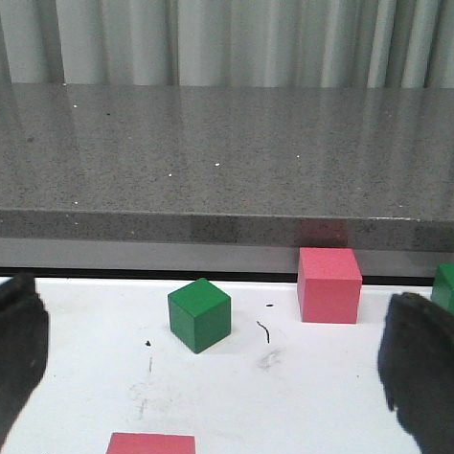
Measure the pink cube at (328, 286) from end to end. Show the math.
Real size ≈ 8.2 cm
Endpoints: (328, 322), (330, 248)
Apparent size = √((330 − 328)² + (322 − 248)²) = 74 px
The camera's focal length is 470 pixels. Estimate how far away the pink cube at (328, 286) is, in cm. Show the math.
Distance = focal length × real size / apparent size = 470 × 8.2 / 74 = 52.1 cm
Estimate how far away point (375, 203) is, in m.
0.566
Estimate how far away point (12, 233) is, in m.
0.576
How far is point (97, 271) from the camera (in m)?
0.599
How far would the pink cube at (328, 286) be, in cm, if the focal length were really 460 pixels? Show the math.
Distance = focal length × real size / apparent size = 460 × 8.2 / 74 = 51.0 cm
